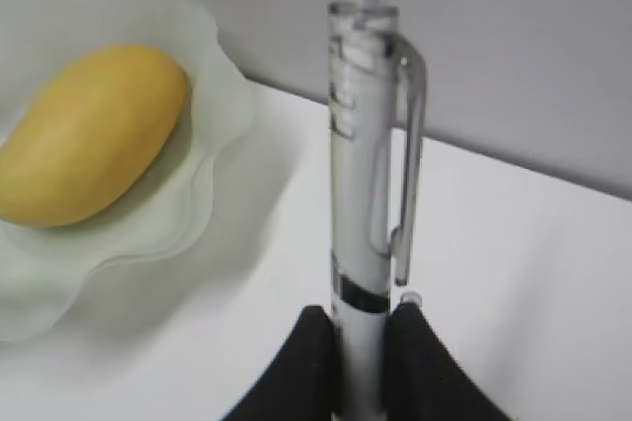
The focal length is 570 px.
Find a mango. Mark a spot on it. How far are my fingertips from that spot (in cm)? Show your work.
Where the fingertips would meet: at (362, 349), depth ≈ 12.1 cm
Mango: at (90, 133), depth ≈ 29.0 cm
Forward = object depth − fingertip depth = 29.0 − 12.1 = 16.9 cm
Right of the fingertips ≈ -13.8 cm
Down from the fingertips ≈ -7.3 cm
Total distance = √(forward² + right² + down²) = √(16.9² + (-13.8)² + (-7.3)²) = 23.0 cm
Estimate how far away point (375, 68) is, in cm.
8.9
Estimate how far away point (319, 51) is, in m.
0.327
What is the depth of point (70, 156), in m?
0.285
